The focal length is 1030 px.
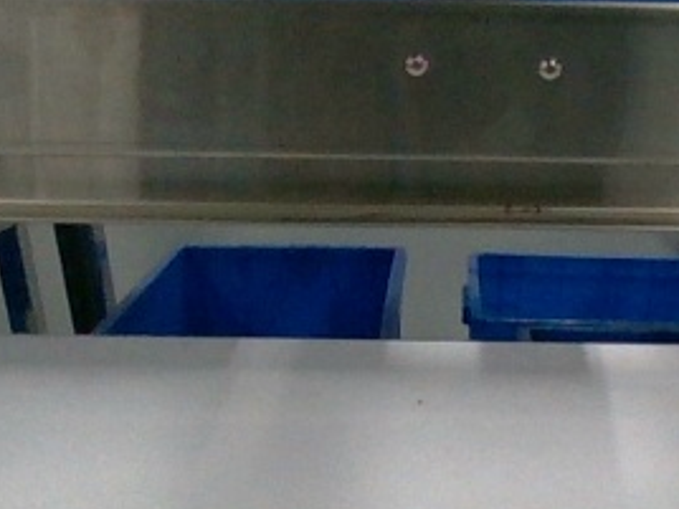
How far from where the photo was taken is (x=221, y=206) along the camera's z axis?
48.7 cm

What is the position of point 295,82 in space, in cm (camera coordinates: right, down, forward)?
(-1.7, -7.2, 45.3)

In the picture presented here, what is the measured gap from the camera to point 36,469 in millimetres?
459

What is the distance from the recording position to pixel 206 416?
1.612 feet

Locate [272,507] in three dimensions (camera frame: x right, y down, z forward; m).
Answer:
(-0.027, 0.106, 0.423)

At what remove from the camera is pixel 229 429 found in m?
0.479

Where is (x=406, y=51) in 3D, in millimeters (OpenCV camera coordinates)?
(30, -85, 444)

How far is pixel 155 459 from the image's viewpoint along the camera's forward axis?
1.508ft

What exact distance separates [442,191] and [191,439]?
0.530 ft

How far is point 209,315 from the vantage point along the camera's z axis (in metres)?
1.577

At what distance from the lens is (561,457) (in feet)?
1.465

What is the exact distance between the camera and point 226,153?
47.1cm

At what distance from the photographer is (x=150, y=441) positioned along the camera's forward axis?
47.3 cm
